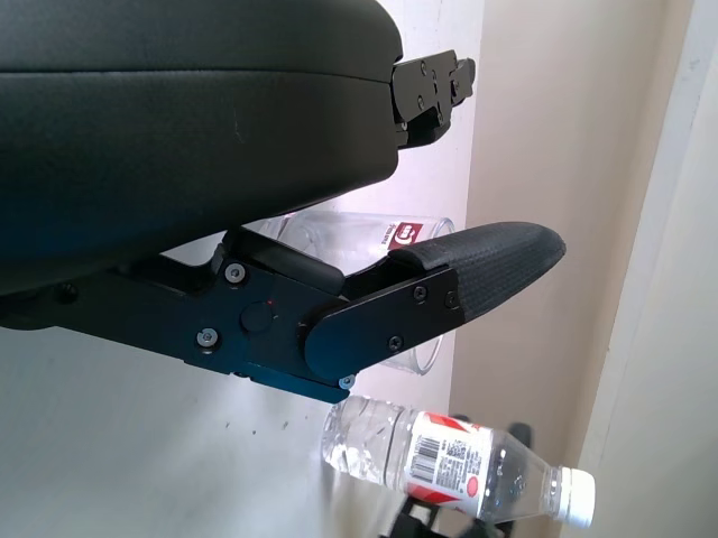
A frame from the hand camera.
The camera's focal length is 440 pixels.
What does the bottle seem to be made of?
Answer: Clear plastic
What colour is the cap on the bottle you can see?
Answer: The cap is white.
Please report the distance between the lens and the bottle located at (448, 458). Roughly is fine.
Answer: about 29 centimeters
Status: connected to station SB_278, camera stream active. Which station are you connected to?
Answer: I'm connected to station SB_278.
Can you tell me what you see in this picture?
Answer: I see my dark gripper in front of a clear cup and a clear bottle with a red and white label, on a pale surface beside a wall.
